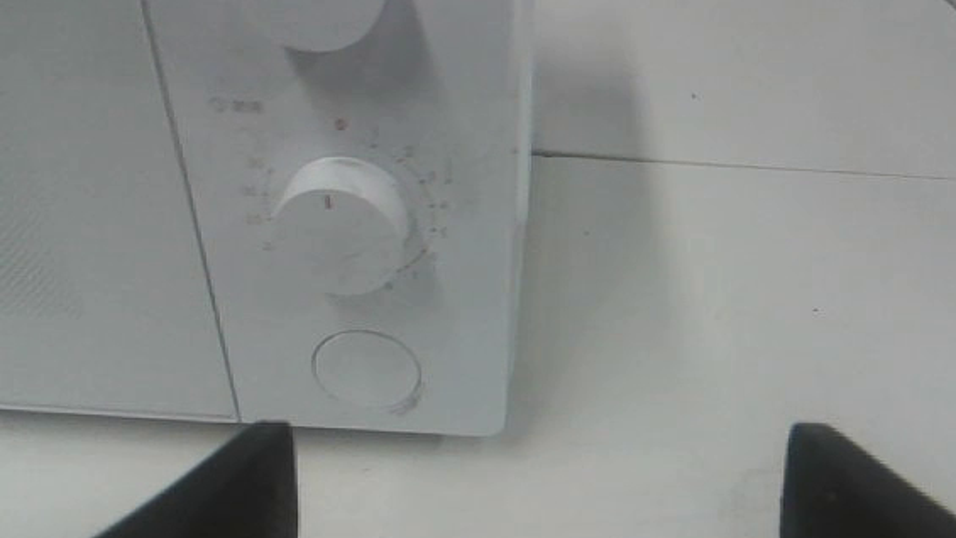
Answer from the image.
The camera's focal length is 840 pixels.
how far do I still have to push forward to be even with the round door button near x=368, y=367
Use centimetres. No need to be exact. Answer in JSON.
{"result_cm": 15}
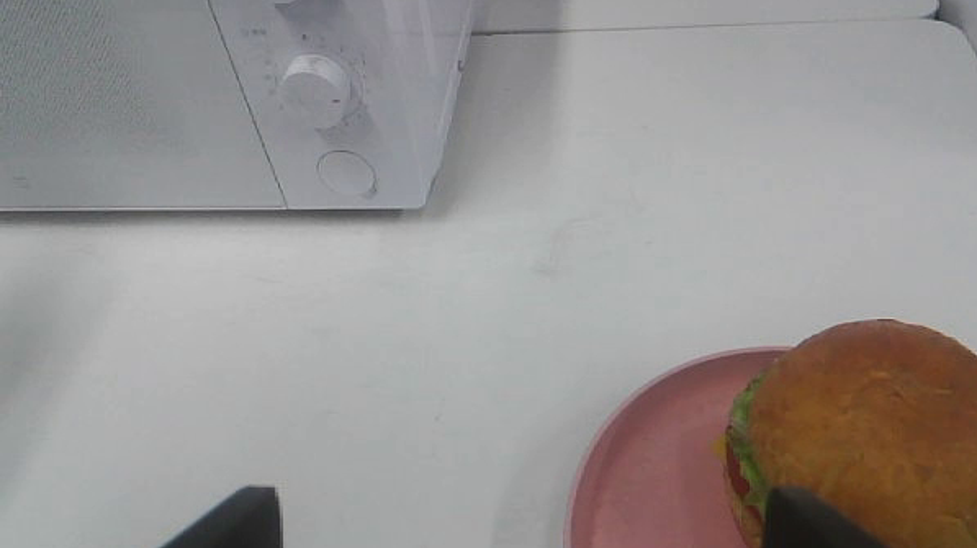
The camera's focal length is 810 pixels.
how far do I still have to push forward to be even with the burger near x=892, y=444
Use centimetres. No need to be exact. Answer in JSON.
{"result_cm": 15}
